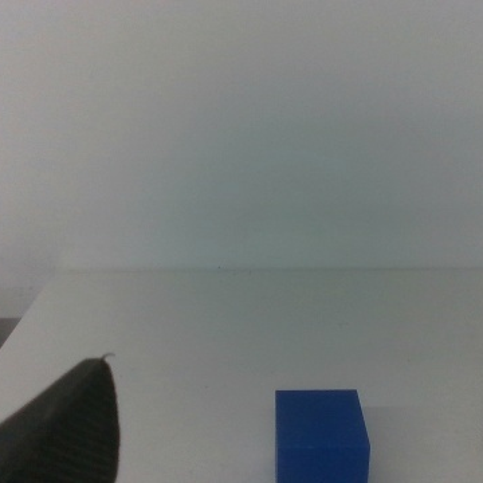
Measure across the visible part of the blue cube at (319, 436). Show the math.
Actual span ≈ 5.0 cm
Opposite edges: (275, 436), (366, 436)
Apparent span = 366 − 275 = 91 px
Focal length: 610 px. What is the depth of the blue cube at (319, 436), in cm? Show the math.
Distance = focal length × actual span ÷ apparent span = 610 × 5.0 ÷ 91 = 33.5 cm
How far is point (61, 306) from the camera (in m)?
0.58
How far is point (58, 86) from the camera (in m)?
0.57
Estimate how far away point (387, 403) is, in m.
0.44
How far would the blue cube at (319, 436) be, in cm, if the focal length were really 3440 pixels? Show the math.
Distance = focal length × actual span ÷ apparent span = 3440 × 5.0 ÷ 91 = 189.0 cm
